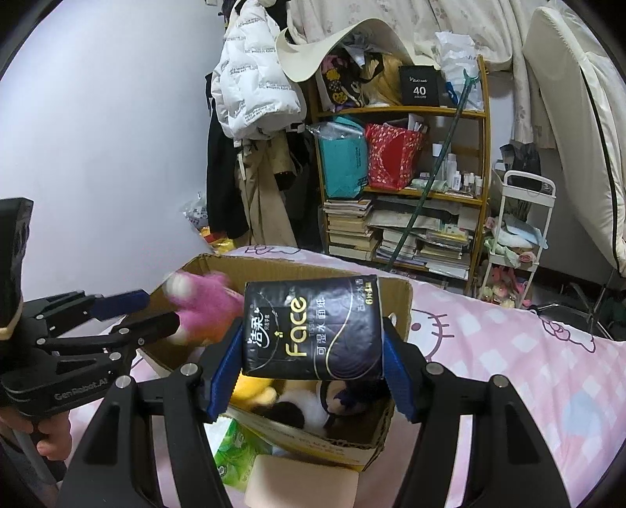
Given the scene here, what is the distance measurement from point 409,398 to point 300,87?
1.027 meters

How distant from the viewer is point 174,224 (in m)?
1.078

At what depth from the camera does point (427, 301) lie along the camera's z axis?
12.97 inches

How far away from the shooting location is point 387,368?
0.089 meters

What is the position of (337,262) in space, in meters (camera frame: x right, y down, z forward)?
(0.050, 0.006, 0.463)

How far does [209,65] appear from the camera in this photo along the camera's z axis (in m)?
0.924

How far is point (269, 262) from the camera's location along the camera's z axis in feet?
0.812

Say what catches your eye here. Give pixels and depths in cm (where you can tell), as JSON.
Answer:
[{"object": "box", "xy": [403, 312], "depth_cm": 17.3}, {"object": "black tissue pack", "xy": [313, 328], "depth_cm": 10.0}, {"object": "pink block", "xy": [301, 484]}, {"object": "green tissue pack", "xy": [234, 453], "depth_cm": 12.5}]

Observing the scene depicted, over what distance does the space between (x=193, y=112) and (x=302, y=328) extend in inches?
51.89

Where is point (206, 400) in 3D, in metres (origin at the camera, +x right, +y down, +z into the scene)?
(-0.033, 0.044, 0.061)

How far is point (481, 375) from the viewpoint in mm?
204

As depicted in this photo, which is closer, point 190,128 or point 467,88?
point 467,88

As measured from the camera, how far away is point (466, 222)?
2.721 ft

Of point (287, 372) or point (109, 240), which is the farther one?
point (109, 240)

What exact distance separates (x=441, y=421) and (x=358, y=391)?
0.342 feet

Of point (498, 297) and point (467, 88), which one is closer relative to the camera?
point (467, 88)

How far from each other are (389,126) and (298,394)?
88.8cm

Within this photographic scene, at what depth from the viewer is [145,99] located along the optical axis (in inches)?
29.52
